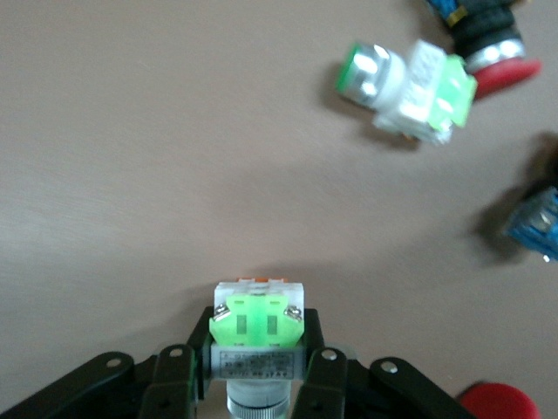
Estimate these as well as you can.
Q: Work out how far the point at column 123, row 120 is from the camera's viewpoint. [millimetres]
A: That's 167 mm.
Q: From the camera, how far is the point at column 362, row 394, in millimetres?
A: I'd say 106 mm.
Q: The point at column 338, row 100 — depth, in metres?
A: The camera is 0.18 m from the point at column 338, row 100.
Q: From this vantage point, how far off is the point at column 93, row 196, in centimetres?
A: Depth: 17 cm.
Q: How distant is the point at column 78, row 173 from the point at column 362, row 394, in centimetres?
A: It's about 16 cm.
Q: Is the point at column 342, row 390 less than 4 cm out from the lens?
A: no
